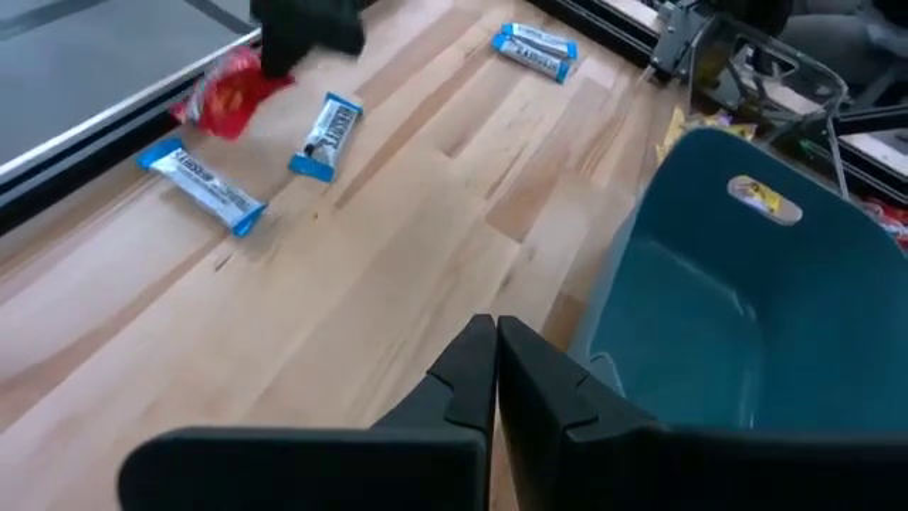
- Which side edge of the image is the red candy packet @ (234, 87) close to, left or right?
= left
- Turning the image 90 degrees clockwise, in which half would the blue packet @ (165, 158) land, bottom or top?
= top
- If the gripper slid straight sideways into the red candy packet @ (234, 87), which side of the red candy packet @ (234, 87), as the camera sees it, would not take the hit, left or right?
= left
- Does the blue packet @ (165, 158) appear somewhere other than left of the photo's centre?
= no
